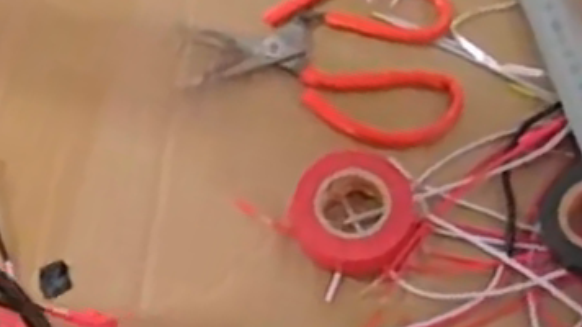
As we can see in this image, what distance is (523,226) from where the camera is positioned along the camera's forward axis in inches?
20.48

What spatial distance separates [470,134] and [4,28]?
25.6 cm

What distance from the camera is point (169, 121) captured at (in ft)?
1.809

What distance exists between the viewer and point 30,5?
0.576m

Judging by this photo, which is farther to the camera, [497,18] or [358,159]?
[497,18]

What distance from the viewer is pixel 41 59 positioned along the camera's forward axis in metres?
0.568

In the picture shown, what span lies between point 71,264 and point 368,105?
0.171 m

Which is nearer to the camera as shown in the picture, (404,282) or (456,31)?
(404,282)

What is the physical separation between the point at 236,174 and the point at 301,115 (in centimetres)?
4.7

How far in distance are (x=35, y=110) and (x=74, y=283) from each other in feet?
0.326

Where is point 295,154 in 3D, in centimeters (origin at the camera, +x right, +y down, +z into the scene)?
(0.2, -0.5, 53.5)

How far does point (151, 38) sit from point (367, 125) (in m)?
0.126

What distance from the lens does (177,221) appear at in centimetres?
52.9

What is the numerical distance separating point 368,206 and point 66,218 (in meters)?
0.152

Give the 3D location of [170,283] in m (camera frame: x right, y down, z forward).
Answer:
(-0.058, 0.059, 0.515)

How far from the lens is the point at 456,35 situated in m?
0.573

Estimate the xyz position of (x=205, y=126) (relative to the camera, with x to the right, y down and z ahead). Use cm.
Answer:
(-4.5, -1.9, 54.9)

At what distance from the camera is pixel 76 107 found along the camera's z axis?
0.557m

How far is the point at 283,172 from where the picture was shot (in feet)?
1.743

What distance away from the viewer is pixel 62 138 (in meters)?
0.551

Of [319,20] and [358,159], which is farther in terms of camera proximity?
[319,20]
